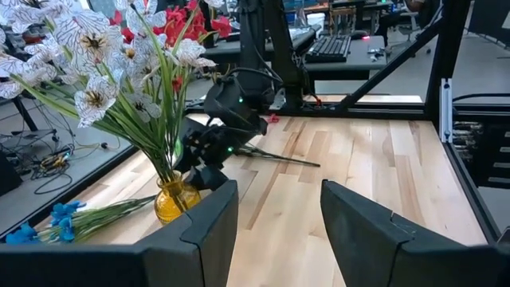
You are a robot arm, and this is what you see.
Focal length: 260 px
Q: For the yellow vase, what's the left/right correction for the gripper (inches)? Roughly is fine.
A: Left by 5 inches.
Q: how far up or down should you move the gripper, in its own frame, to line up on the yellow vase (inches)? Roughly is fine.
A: Down by 5 inches.
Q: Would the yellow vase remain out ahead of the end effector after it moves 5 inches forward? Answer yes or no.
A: Yes.
